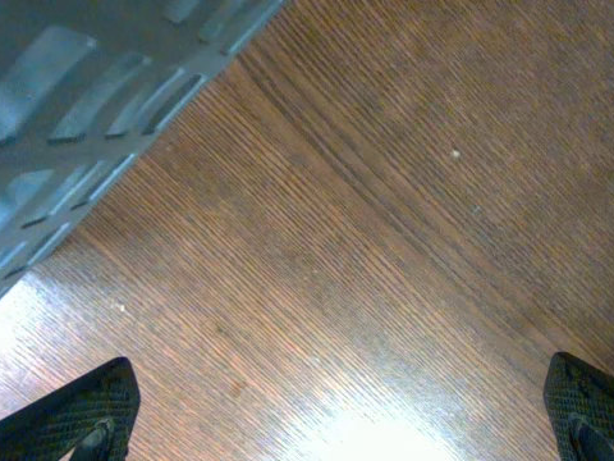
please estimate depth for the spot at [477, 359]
It's roughly 194 mm from the lens.
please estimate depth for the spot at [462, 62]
It's roughly 172 mm from the lens.
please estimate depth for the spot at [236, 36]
It's roughly 167 mm from the lens.
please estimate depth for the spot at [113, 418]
It's roughly 89 mm from the lens.
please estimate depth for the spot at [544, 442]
It's roughly 198 mm from the lens.
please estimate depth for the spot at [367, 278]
It's roughly 194 mm from the lens.
